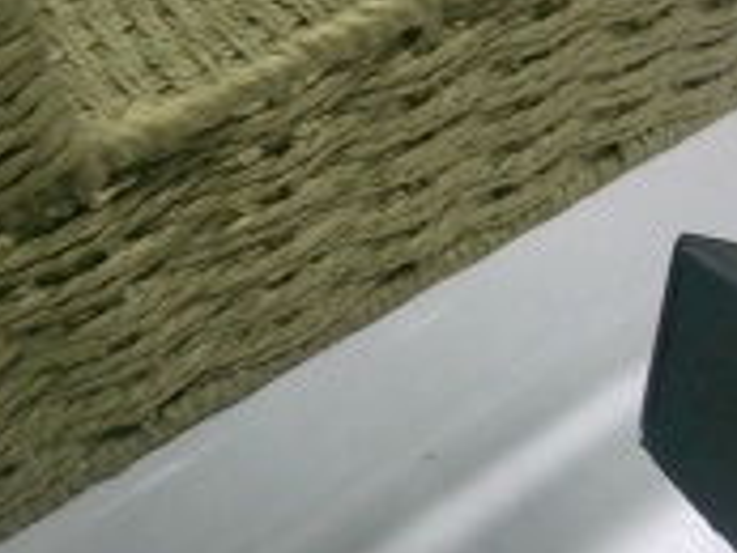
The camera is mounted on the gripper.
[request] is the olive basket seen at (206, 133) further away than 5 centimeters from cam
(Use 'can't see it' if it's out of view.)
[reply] yes
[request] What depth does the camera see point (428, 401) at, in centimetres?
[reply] 16.7 centimeters
